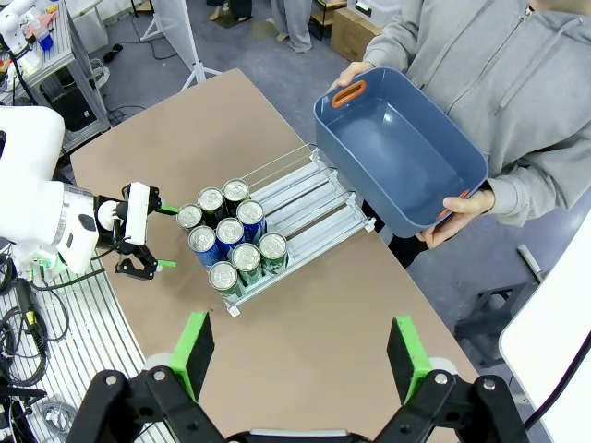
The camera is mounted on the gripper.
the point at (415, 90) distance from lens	21.7 inches
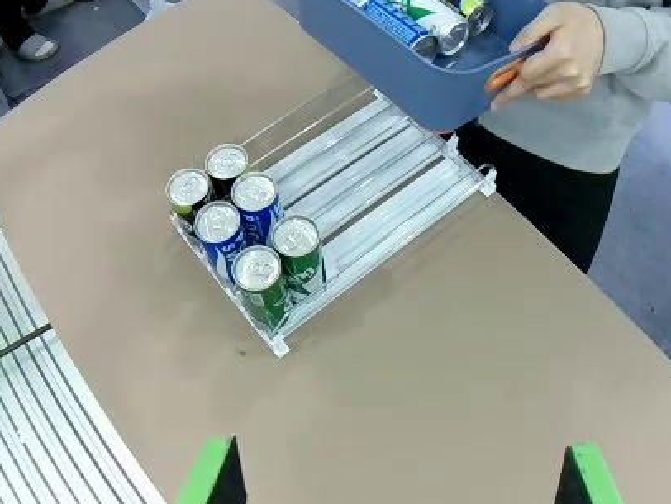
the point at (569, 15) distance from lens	21.1 inches
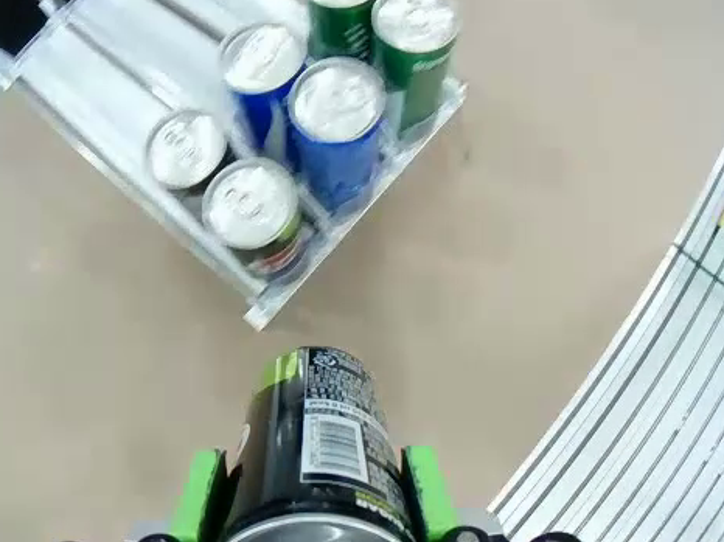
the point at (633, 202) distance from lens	17.5 inches
